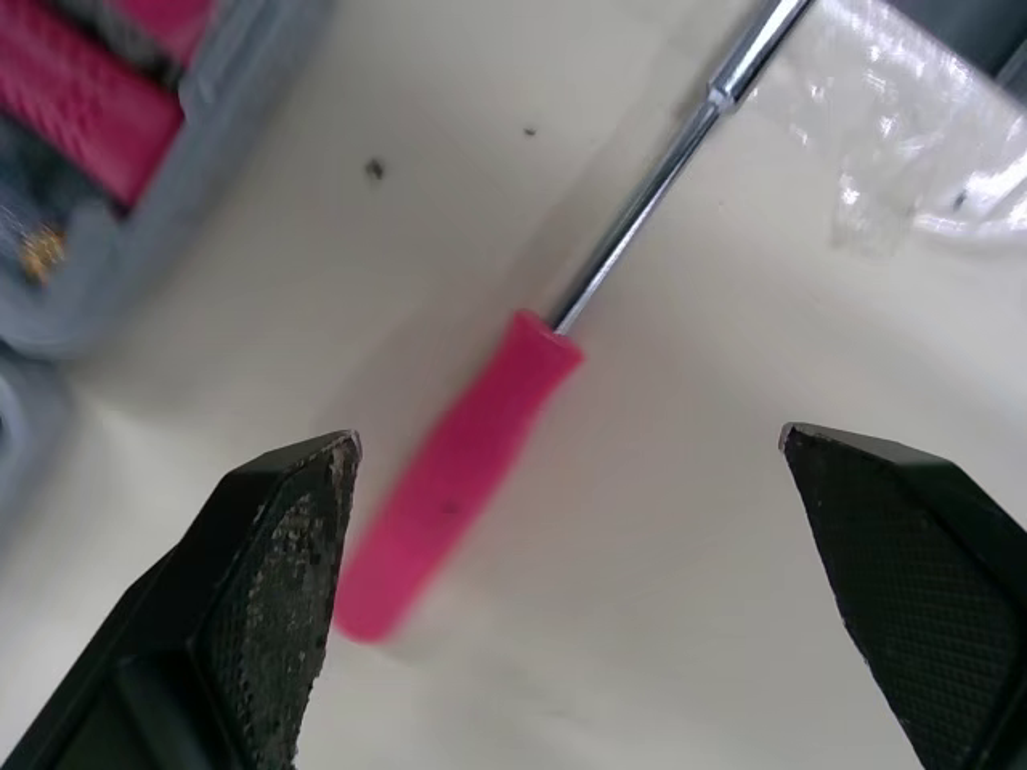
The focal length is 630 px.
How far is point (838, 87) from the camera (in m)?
0.120
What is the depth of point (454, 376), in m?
0.134
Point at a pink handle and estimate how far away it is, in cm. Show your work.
Position in the image: (458, 469)
Edge pixels: (414, 457), (484, 504)
Apparent size = √((484 − 414)² + (504 − 457)²) = 84 px
Actual size ≈ 1.9 cm
Distance = focal length × actual size / apparent size = 630 × 1.9 / 84 = 14.2 cm
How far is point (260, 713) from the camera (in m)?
0.063
